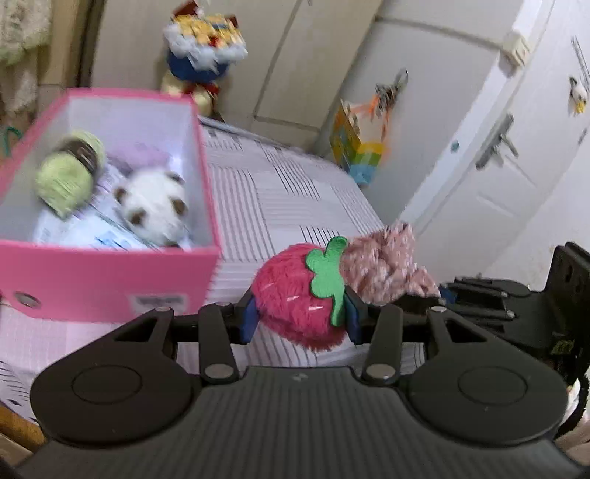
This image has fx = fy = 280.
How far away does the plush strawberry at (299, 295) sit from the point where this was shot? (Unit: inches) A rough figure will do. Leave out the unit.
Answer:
5
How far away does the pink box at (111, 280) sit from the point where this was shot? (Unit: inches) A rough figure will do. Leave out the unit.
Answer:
6
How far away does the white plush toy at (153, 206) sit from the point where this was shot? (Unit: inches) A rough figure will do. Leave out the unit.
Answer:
9
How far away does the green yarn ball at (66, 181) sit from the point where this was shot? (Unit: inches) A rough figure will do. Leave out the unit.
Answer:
8
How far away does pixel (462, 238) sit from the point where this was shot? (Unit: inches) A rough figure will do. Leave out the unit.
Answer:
40
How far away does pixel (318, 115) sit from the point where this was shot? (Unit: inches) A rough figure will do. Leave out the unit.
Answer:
47
